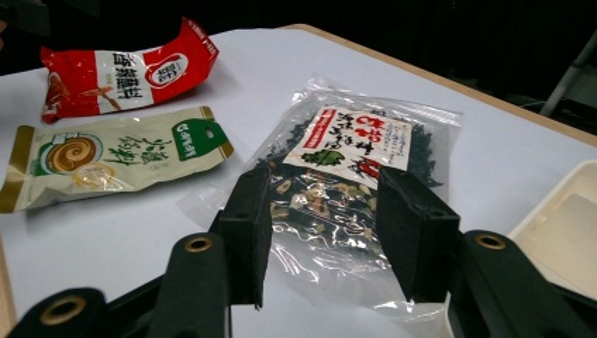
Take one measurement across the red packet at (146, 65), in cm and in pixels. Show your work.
True span ≈ 19.4 cm
Edge pixels: (49, 86), (217, 51)
Span in the image = √((217 - 49)² + (86 - 51)²) = 172 px
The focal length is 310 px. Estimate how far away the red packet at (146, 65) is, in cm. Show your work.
Distance from the camera = focal length × true span / span in the image = 310 × 19.4 / 172 = 35.0 cm
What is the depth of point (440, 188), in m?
0.260
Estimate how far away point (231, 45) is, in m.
0.524
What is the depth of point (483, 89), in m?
1.996
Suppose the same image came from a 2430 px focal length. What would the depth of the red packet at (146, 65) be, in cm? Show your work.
Distance from the camera = focal length × true span / span in the image = 2430 × 19.4 / 172 = 274.1 cm
